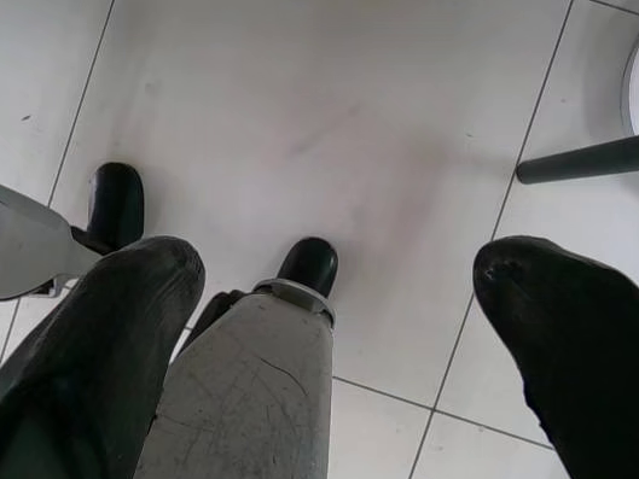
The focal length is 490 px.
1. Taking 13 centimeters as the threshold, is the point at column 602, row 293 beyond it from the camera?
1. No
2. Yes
1
